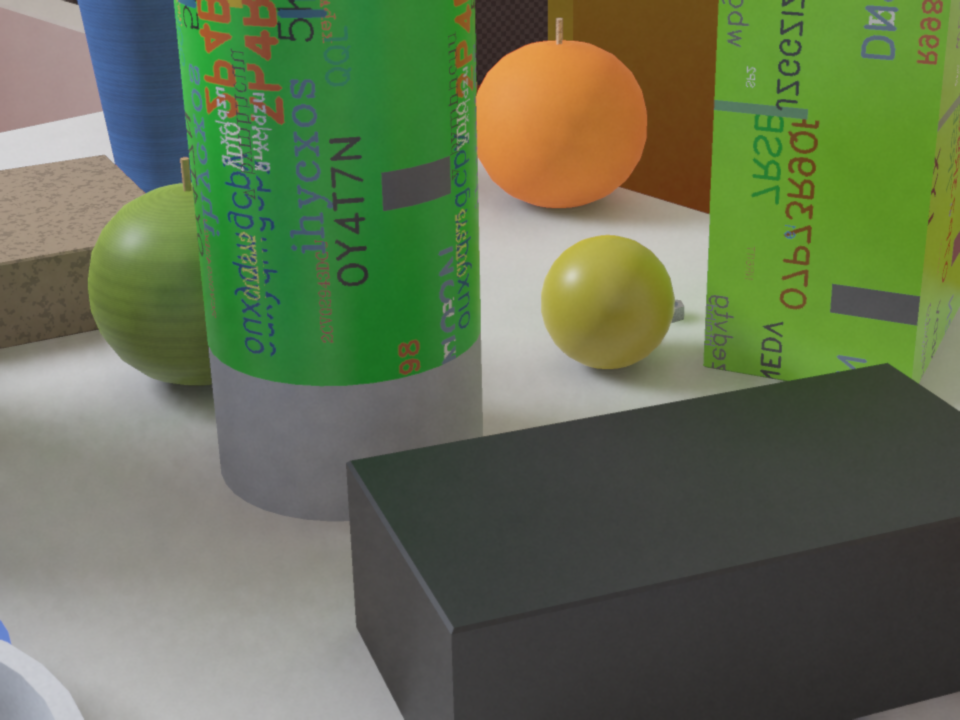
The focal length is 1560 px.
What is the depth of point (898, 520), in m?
0.322
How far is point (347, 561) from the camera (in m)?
0.399
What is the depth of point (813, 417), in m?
0.366
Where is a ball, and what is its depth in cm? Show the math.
Pixel: (607, 301)
Opposite edges: (541, 302), (674, 302)
Span in pixels = 674 − 541 = 133 px
Actual span ≈ 4.2 cm
Distance from the camera = focal length × actual span / span in pixels = 1560 × 4.2 / 133 = 49.3 cm
